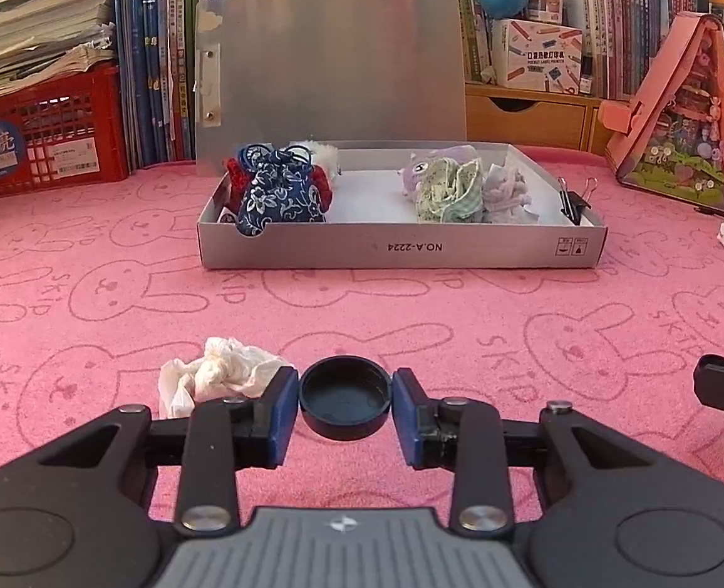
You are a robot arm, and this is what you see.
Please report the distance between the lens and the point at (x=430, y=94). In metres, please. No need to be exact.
0.51 m.
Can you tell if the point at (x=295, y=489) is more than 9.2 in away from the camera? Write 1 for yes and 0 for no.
0
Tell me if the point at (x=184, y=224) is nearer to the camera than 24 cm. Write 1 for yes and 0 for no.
0
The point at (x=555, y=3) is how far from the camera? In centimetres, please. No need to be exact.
50 cm.
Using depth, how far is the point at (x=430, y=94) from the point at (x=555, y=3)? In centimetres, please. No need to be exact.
Somewhere around 24 cm.
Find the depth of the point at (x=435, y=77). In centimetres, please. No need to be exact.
Around 51 cm.
